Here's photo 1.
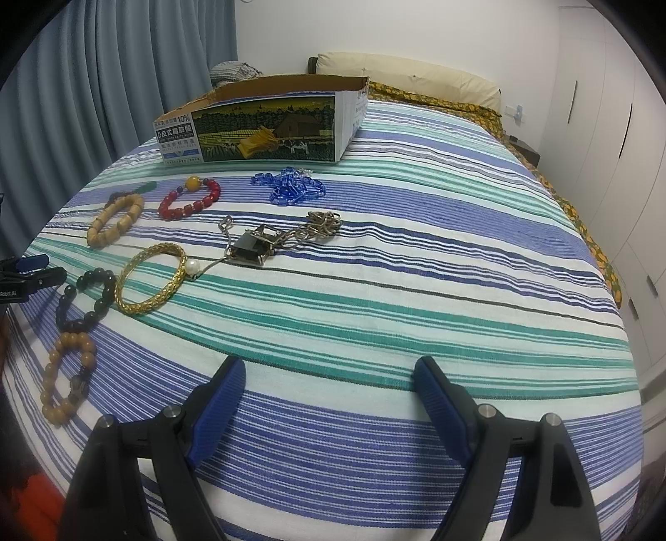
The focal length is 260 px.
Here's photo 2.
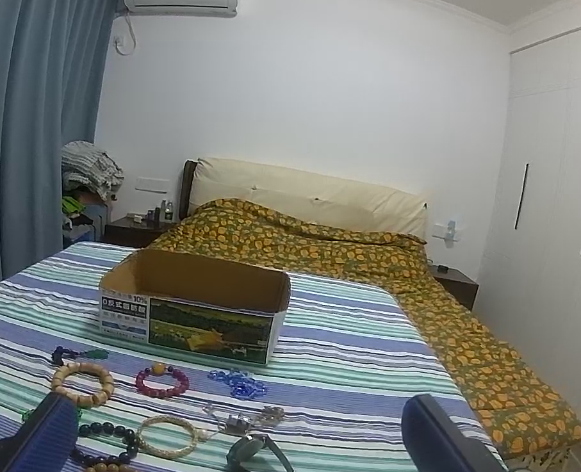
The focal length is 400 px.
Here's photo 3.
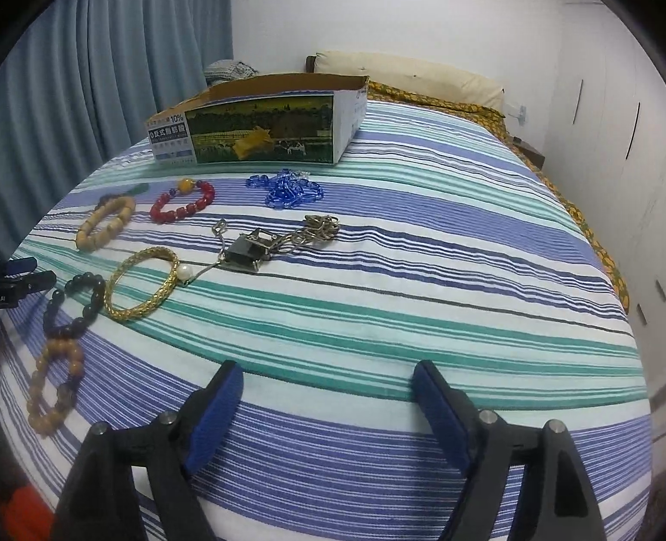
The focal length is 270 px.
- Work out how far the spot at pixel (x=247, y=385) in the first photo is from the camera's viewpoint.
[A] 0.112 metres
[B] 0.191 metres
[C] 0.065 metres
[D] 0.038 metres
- [A]
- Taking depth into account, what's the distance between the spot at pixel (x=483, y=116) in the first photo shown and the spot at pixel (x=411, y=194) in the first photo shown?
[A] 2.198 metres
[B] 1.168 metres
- [A]
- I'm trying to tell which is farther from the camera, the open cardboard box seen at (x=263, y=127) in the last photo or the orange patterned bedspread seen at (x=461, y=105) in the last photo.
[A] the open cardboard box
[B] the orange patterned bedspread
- [B]
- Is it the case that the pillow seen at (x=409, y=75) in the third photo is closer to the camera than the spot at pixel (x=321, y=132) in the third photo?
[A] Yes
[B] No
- [B]
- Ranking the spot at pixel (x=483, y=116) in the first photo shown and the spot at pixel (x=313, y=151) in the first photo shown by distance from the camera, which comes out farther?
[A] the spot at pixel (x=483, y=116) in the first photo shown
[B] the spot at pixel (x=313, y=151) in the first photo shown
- [A]
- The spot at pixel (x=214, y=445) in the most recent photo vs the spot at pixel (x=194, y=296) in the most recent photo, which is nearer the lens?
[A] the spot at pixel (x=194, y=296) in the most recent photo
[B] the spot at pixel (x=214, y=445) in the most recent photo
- [B]
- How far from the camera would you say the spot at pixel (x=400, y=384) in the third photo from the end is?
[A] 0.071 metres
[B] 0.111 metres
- [B]
